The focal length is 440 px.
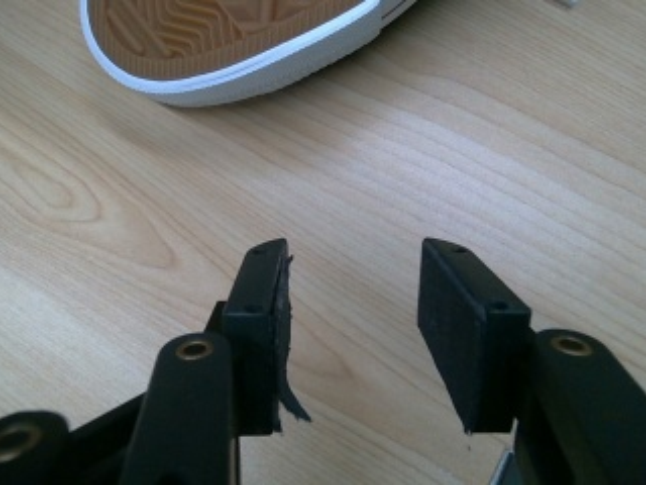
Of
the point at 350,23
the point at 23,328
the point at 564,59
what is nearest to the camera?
the point at 350,23

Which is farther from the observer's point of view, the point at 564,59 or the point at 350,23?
the point at 564,59

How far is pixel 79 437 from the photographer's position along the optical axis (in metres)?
0.060

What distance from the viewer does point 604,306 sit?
166 millimetres

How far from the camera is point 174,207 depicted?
174 millimetres

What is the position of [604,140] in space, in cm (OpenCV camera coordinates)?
(11.7, -4.2, 18.2)

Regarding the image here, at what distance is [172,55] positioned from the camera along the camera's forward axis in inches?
6.02

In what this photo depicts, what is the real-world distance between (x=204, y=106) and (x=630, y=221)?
17.9 centimetres

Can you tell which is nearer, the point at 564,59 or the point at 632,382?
the point at 632,382

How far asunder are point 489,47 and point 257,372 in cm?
18.0

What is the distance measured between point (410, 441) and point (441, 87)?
0.464 ft

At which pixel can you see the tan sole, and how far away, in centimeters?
(225,35), 14.8 centimeters

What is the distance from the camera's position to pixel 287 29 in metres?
0.144

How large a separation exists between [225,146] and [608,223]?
0.514ft

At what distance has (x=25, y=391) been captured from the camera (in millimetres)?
157

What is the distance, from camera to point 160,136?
0.182 m

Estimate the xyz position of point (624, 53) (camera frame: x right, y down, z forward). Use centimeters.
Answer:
(13.2, -8.3, 19.2)

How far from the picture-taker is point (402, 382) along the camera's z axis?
15.9cm
